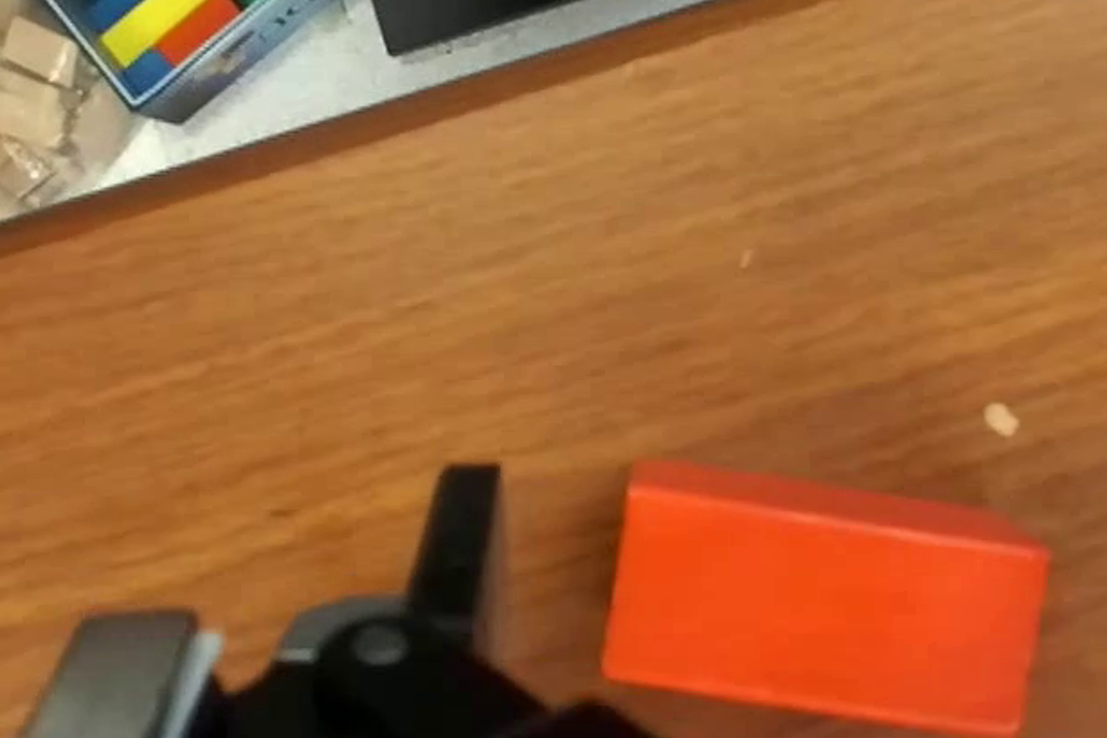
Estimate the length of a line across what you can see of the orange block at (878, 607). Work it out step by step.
Physical size ≈ 6.1 cm
Edges: (616, 566), (1037, 633)
Apparent size = √((1037 - 616)² + (633 - 566)²) = 426 px
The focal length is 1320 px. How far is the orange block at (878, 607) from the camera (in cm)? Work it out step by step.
Distance = focal length × physical size / apparent size = 1320 × 6.1 / 426 = 18.9 cm
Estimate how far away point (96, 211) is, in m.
0.227
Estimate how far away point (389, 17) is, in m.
0.939
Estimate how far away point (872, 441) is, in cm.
22.2
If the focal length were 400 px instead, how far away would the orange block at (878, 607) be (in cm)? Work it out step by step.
Distance = focal length × physical size / apparent size = 400 × 6.1 / 426 = 5.7 cm
